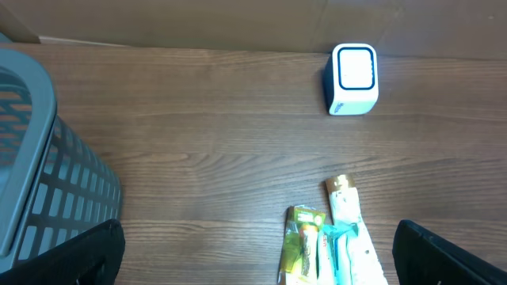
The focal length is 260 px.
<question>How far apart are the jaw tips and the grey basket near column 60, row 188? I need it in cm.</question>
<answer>25.6 cm.</answer>
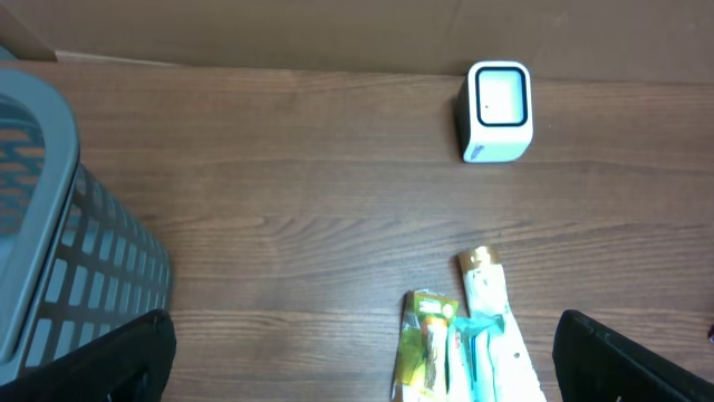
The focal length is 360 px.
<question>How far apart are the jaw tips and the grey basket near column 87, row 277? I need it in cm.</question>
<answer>26.0 cm.</answer>
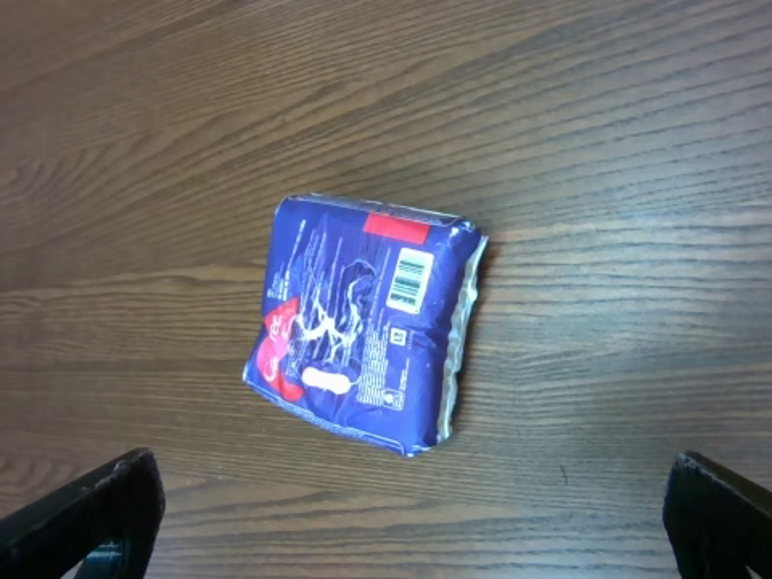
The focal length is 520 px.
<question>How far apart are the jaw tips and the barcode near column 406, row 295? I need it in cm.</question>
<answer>18.7 cm.</answer>
